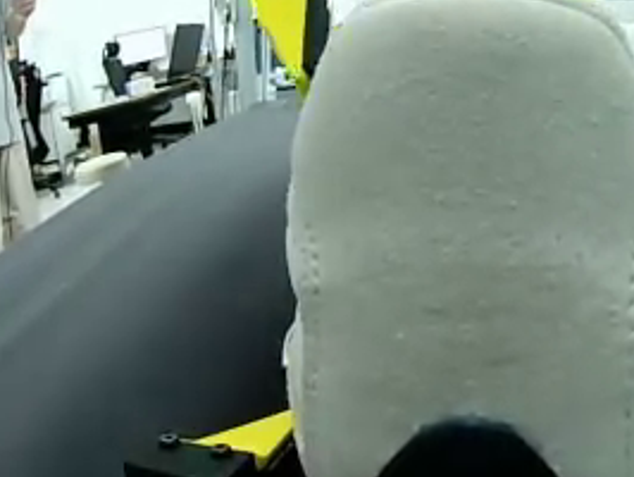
Q1. What's the distance from my viewpoint to the shoe at 485,194 in m?
A1. roughly 0.064 m

Q2. Point 287,144 or point 573,268, which one's closer?
A2. point 573,268

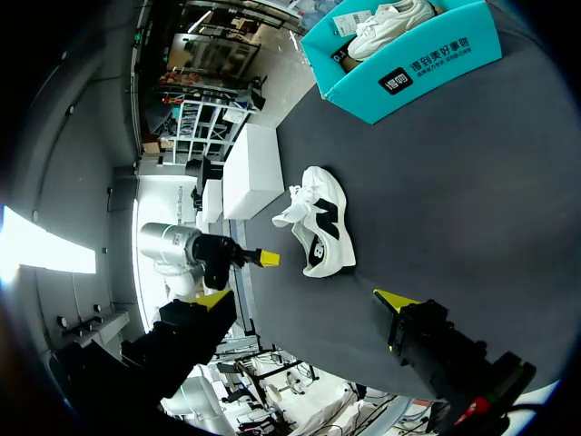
Q3. What's the distance from my viewpoint to the shoe at 320,227 in m?
A3. roughly 0.421 m

Q4. Point 329,290 or point 209,101, which one's closer?
A4. point 329,290

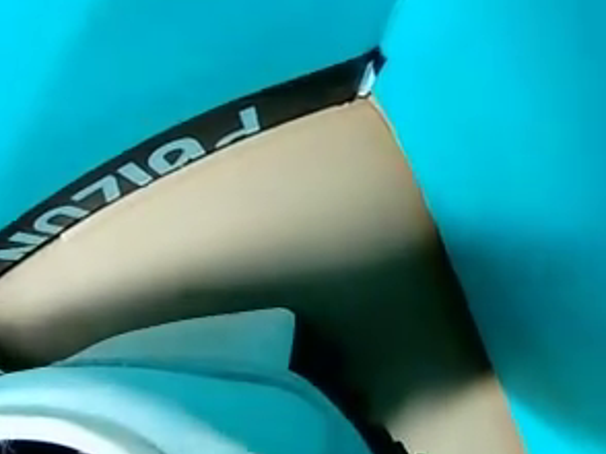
Q5. What's the distance from my viewpoint to point 501,333 in m?
A5. roughly 0.129 m

Q6. Point 85,133 or point 145,149, which one's closer?
A6. point 85,133

